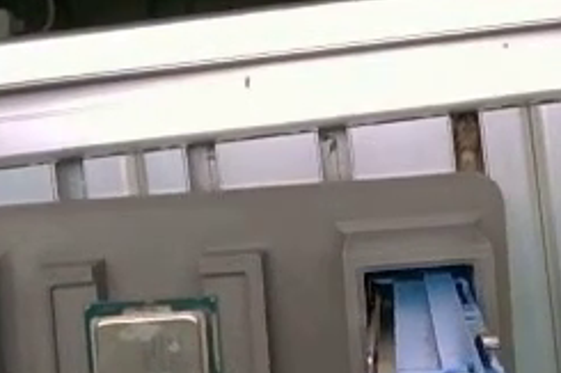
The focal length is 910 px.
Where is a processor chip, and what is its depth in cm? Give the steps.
Position in the image: (154, 358)
Edges: (93, 370), (216, 361)
Apparent span = √((216 − 93)² + (370 − 361)²) = 123 px
Real span ≈ 3.5 cm
Distance = focal length × real span ÷ apparent span = 910 × 3.5 ÷ 123 = 25.9 cm
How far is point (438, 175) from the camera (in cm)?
26.8
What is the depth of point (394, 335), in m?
0.194
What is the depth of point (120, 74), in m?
0.270
